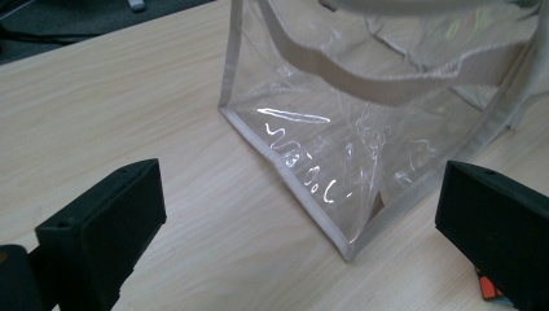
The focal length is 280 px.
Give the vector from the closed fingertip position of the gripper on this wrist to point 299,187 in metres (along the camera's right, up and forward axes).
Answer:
(0.013, -0.021, 0.145)

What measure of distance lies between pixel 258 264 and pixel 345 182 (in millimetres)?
109

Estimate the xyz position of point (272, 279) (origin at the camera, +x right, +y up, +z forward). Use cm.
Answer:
(-0.2, -9.6, 21.9)

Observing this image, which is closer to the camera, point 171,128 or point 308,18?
point 171,128

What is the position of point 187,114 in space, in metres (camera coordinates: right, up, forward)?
(-0.094, 0.044, 0.302)

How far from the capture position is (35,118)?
0.292 metres

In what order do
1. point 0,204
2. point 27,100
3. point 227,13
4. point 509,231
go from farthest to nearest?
point 227,13, point 27,100, point 0,204, point 509,231

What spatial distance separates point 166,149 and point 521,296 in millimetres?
272

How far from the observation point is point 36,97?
30.7 centimetres

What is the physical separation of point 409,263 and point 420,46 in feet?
0.977

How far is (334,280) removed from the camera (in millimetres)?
220

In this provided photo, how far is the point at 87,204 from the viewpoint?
62mm

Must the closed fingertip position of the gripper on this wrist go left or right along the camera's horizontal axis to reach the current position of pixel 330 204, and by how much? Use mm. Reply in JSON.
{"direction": "right", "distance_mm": 41}

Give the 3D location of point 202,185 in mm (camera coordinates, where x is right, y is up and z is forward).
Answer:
(-66, -28, 258)

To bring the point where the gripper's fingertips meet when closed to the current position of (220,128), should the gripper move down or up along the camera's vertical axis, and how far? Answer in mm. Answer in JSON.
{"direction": "up", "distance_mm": 35}

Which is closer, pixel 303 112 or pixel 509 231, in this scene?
pixel 509 231

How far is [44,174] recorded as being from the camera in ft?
0.849

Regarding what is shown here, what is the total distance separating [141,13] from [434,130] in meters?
1.610

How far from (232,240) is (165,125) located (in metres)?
0.143

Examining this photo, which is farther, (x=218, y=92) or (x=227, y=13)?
(x=227, y=13)

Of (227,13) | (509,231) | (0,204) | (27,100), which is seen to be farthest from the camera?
(227,13)

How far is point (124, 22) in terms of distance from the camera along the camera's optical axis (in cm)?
141.4

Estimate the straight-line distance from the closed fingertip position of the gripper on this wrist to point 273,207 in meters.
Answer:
0.142

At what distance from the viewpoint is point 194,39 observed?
370mm

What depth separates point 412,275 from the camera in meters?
0.224

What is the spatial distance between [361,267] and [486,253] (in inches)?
6.77

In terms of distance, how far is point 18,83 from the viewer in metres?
0.317
